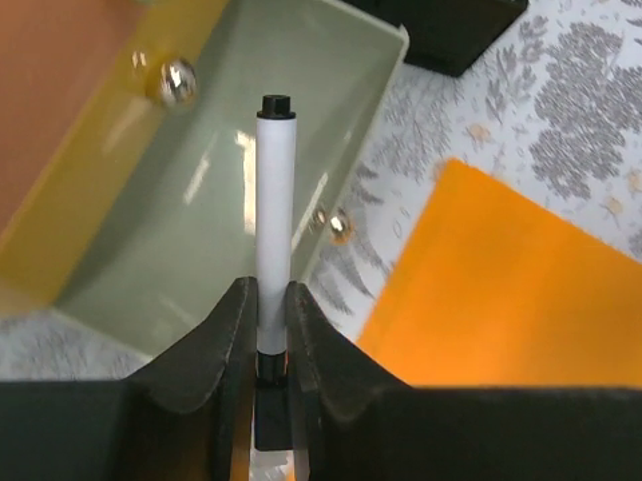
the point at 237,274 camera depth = 33.8 cm
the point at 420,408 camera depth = 3.4 cm
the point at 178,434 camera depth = 4.5 cm
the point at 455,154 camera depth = 39.0 cm
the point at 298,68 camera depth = 32.0 cm
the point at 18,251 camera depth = 16.6 cm
